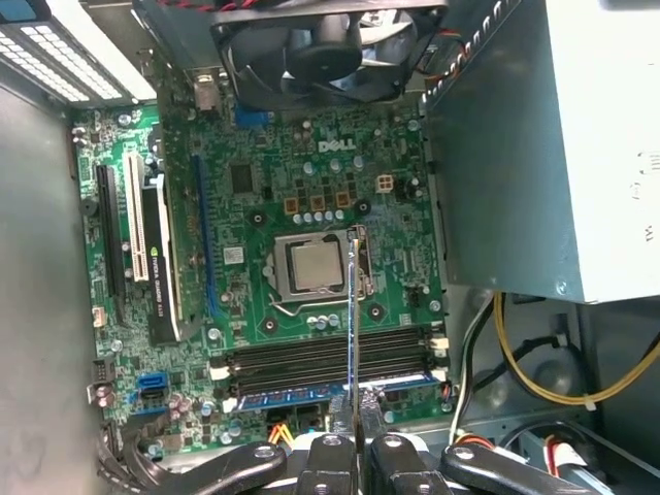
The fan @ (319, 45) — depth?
It's roughly 18.0 cm from the lens.

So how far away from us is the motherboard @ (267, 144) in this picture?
About 29.1 cm from the camera.

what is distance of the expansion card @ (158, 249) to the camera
Maybe 21.4 cm.

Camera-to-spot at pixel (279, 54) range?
Roughly 19.6 cm from the viewpoint.

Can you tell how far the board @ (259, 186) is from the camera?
Roughly 28.9 cm from the viewpoint.

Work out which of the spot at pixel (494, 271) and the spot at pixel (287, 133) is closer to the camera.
That would be the spot at pixel (494, 271).

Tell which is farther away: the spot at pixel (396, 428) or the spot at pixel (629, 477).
Farther: the spot at pixel (396, 428)

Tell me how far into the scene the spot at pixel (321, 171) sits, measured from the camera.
About 29.3 cm from the camera.

